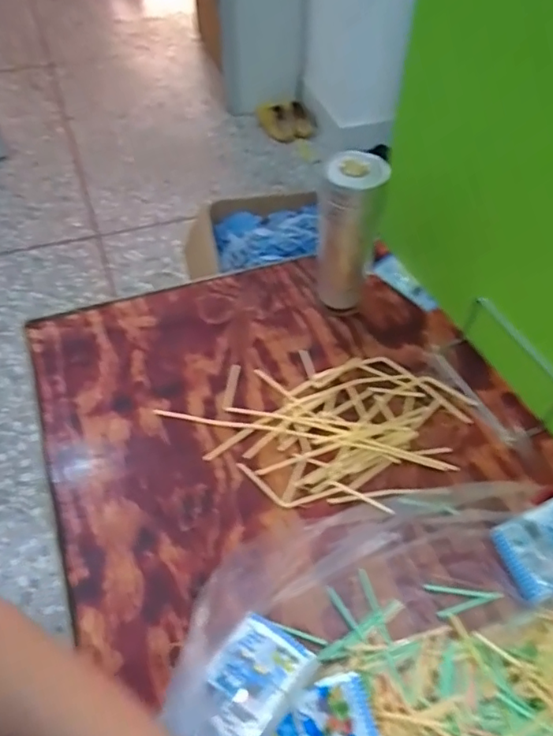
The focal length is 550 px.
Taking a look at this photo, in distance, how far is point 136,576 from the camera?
0.496 meters

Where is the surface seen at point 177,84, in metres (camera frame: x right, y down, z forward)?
(-0.373, -1.068, 2.182)

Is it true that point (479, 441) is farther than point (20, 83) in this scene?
No

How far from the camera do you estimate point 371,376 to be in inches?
24.51

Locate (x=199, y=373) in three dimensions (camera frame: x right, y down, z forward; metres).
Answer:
(-0.088, 0.008, 0.639)

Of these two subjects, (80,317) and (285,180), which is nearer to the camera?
(80,317)

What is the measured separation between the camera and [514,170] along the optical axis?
827 millimetres

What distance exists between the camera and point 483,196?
2.774 ft

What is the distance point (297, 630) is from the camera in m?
0.452

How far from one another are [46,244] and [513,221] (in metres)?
1.350

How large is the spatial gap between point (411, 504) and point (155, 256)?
131.6 centimetres

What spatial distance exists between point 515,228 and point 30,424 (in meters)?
1.117

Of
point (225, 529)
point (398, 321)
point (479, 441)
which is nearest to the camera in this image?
point (225, 529)

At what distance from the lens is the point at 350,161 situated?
57.0cm

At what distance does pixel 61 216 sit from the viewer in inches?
69.86

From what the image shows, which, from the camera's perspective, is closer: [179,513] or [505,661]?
[505,661]

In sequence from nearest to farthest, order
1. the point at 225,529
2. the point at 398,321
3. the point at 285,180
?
1. the point at 225,529
2. the point at 398,321
3. the point at 285,180

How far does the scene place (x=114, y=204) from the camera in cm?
180.3

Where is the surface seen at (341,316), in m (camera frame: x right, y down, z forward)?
(0.082, -0.063, 0.690)

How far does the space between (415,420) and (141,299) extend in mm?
375

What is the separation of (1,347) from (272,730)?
132.3cm

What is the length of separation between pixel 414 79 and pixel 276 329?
13.28 inches

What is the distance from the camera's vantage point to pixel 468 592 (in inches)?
18.68
